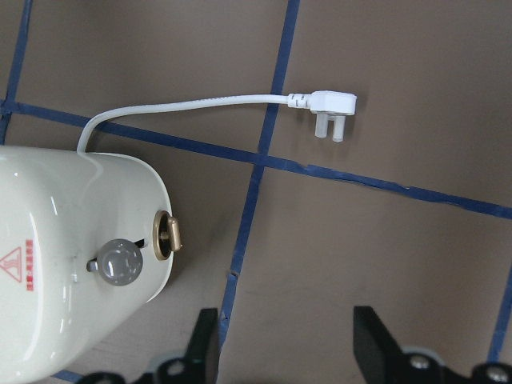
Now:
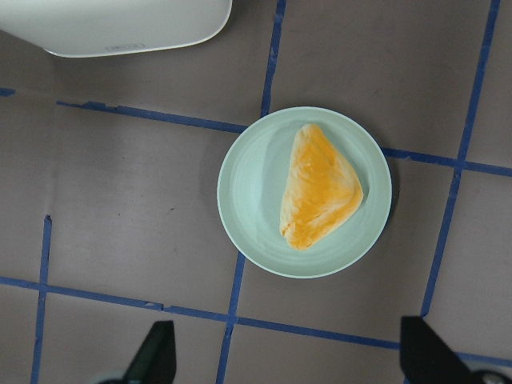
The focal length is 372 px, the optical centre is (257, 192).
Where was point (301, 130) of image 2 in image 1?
out of view
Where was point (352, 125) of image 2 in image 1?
out of view
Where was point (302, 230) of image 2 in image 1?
out of view
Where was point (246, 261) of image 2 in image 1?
out of view
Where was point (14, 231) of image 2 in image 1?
out of view
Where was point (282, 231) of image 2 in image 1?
out of view
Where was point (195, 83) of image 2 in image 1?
[125, 344]
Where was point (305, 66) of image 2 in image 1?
[264, 337]
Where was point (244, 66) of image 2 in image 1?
[187, 330]
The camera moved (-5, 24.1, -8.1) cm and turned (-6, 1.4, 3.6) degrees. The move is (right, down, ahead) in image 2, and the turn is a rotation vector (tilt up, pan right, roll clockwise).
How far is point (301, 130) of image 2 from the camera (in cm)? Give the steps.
Same point in image 1: out of view, so can't triangulate
Depth ≈ 42.4 cm
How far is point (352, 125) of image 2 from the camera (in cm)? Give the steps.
Same point in image 1: out of view, so can't triangulate
Depth ≈ 41.7 cm
